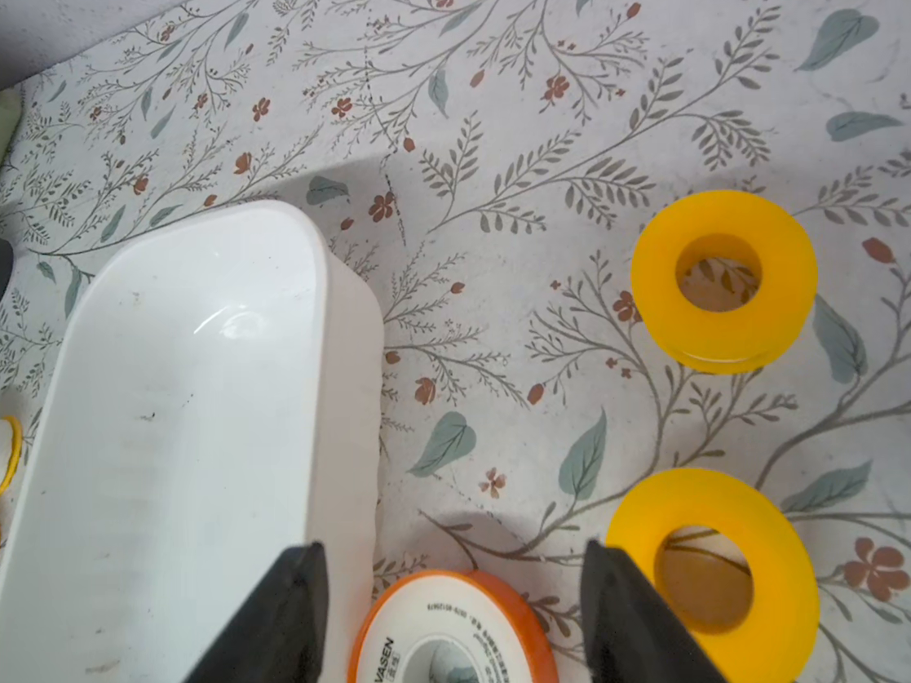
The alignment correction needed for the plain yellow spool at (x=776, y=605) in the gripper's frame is 91 millimeters to the right and 60 millimeters down.
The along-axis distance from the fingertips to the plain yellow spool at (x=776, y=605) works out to 37 millimeters.
